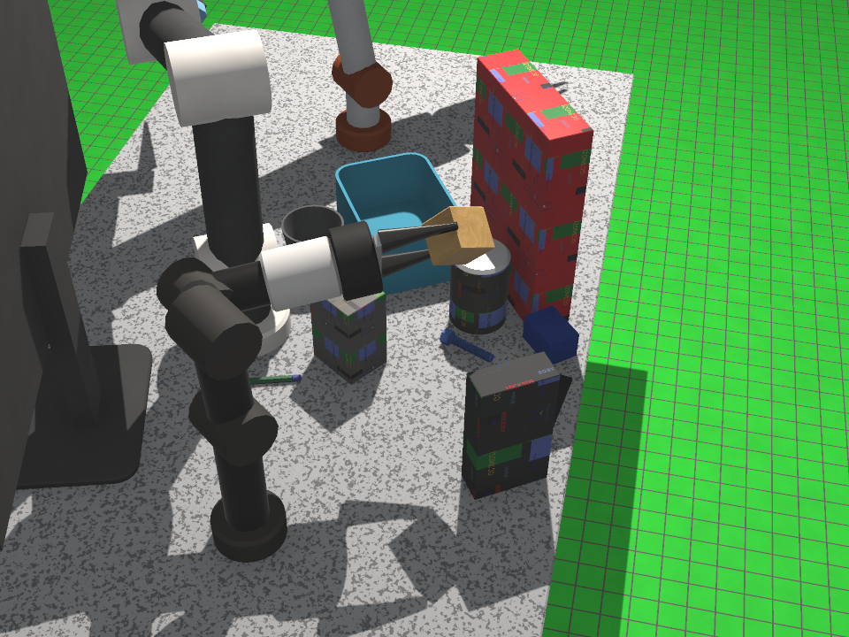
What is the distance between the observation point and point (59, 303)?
1193 mm

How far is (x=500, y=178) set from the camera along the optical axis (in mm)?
1421

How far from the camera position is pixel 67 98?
1379 millimetres

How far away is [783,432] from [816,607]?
1.319 feet

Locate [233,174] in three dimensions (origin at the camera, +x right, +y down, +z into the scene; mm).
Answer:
(-207, -156, 1232)

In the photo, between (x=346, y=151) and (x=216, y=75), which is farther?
(x=346, y=151)

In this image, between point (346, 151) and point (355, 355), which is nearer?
point (355, 355)

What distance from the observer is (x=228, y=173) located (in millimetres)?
1229

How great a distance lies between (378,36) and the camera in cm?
338.2

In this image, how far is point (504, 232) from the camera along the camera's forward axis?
4.777 ft

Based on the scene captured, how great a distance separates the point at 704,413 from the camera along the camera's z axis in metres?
2.279

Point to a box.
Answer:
[530,178]

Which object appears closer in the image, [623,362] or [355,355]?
[355,355]

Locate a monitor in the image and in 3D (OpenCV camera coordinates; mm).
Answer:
(44,291), at (-395, -28, 1180)

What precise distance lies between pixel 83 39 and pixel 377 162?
6.827 ft

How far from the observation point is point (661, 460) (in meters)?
2.187

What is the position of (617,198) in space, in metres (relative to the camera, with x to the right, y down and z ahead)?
(0.478, -0.296, 2.804)

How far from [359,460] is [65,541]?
331 mm

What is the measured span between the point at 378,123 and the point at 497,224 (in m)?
0.372
